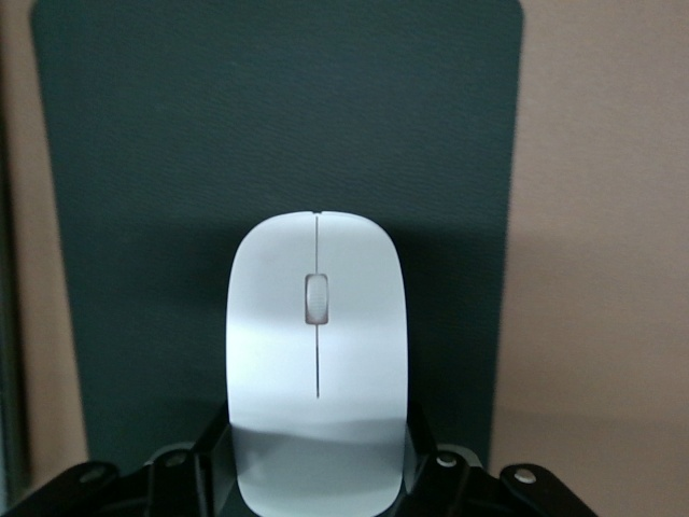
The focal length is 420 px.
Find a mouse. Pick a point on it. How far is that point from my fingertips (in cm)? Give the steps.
Where the fingertips would meet: at (321, 421), depth ~ 16.4 cm
Mouse: at (319, 377), depth ~ 12.7 cm
Ahead = object depth - fingertip depth = 12.7 - 16.4 = -3.7 cm
Right of the fingertips ~ 0.2 cm
Down from the fingertips ~ -2.7 cm
Straight-line distance = sqrt(ahead**2 + right**2 + down**2) = sqrt((-3.7)**2 + 0.2**2 + (-2.7)**2) = 4.6 cm
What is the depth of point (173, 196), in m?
0.148
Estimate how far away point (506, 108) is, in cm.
14.0
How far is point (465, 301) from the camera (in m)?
0.153
